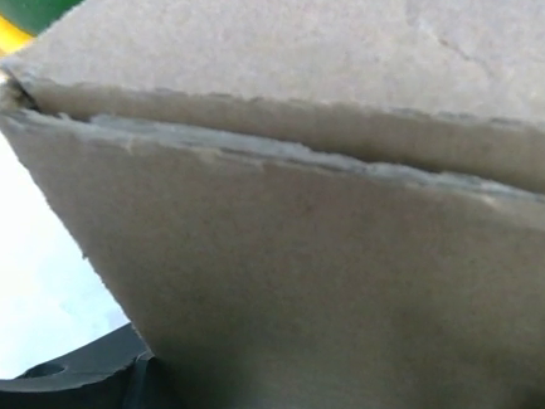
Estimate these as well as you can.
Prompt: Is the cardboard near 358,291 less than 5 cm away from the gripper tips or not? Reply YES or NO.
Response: NO

